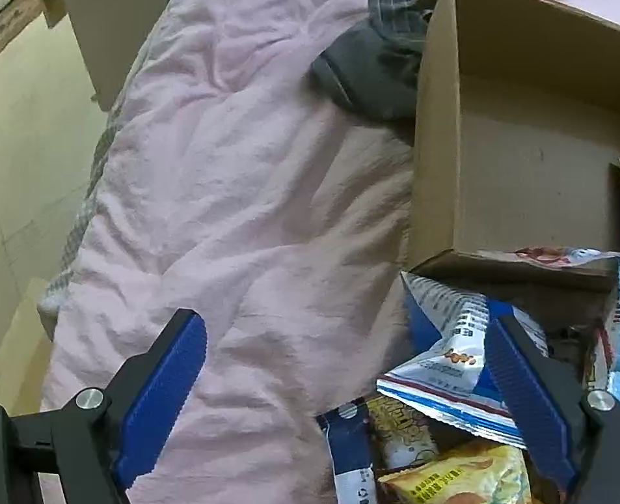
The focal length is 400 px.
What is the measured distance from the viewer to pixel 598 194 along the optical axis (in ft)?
0.899

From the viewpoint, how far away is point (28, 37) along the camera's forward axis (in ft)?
4.388

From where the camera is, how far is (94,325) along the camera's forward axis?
0.221m

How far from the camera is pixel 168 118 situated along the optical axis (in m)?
0.312

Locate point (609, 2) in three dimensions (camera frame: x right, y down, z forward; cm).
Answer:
(59.7, -48.8, 51.5)

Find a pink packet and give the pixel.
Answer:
(556,256)

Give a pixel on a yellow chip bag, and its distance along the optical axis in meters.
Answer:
[479, 501], 0.135 meters

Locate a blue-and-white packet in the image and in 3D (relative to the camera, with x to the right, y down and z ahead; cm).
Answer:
[445, 365], at (5.9, 5.1, 16.6)

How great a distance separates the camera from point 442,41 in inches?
8.36

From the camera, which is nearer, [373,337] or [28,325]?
[373,337]

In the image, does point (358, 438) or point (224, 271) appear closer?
point (358, 438)

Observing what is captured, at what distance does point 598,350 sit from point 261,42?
0.393 meters

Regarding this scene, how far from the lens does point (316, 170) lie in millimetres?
299

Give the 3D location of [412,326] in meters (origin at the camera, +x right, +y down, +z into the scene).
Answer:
(0.059, 0.045, 0.229)

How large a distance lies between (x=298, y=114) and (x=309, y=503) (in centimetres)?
28.7

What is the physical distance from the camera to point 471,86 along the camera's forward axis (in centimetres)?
29.4

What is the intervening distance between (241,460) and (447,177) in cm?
18.8

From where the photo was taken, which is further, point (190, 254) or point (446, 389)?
point (190, 254)

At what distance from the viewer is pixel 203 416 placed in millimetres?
209

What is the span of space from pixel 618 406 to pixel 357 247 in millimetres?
209
